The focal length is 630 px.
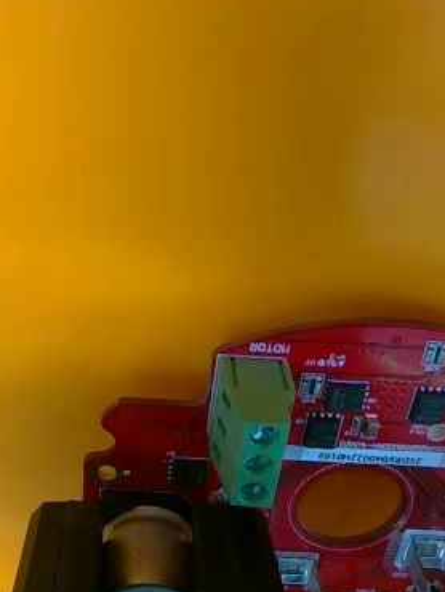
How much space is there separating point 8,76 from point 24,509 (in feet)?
0.314

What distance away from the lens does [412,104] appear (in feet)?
0.279

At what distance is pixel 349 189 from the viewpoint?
93 mm

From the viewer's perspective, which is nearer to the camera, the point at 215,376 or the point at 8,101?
the point at 8,101

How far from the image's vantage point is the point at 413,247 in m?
0.100

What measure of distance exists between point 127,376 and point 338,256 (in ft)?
0.139

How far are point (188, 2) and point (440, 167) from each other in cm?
4.3

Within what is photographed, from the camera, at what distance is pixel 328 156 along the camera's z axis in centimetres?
8.9

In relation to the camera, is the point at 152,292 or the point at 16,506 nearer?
the point at 152,292

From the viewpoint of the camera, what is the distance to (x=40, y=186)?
87 millimetres

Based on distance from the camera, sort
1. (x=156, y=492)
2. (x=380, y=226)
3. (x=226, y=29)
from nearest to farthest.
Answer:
(x=226, y=29)
(x=380, y=226)
(x=156, y=492)

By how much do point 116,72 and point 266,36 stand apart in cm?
2.0

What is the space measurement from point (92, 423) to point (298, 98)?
71 mm

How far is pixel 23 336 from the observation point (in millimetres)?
104

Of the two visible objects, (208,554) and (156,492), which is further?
(156,492)

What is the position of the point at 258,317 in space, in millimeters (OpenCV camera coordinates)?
(6, 3, 107)

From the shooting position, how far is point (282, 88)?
0.081 meters

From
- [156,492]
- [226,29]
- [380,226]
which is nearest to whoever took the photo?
[226,29]

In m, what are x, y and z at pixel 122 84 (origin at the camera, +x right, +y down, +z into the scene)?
(-0.013, -0.027, 0.078)

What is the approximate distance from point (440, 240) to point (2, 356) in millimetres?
74

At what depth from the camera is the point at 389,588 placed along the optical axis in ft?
0.457

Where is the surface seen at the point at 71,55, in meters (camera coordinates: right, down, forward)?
(-0.019, -0.030, 0.075)

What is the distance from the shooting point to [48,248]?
0.094m
